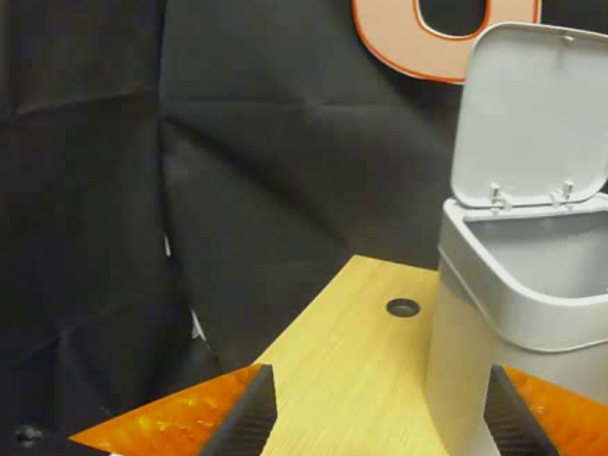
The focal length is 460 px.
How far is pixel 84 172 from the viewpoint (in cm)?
66.0

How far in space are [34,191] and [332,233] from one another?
1.811 feet

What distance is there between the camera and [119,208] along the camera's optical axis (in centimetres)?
74.8

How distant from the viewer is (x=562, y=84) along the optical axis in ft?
1.254

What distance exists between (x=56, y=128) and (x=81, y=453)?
25.19 inches

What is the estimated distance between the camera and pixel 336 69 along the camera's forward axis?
2.225 ft

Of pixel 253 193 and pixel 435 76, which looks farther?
pixel 253 193

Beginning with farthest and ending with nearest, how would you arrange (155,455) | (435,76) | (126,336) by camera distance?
(126,336) > (435,76) > (155,455)

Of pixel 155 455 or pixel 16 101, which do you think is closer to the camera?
pixel 155 455

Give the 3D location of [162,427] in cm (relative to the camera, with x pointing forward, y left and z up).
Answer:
(11.1, 4.2, -6.4)

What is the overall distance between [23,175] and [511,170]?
649 millimetres

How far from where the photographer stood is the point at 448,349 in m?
0.450

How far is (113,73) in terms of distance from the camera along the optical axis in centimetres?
64.9

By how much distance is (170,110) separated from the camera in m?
0.766

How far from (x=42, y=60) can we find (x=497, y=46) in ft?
1.957

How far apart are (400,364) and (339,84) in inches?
20.10

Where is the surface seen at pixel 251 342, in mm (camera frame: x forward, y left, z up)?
(1050, 132, -314)

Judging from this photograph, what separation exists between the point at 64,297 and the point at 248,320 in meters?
0.451

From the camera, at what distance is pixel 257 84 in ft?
2.363

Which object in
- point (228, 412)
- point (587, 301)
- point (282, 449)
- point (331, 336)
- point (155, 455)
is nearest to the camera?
point (155, 455)

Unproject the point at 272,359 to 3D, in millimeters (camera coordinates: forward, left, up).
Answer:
(667, 54, -230)

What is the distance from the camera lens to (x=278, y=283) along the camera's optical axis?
0.960 metres

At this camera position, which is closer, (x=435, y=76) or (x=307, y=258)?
(x=435, y=76)
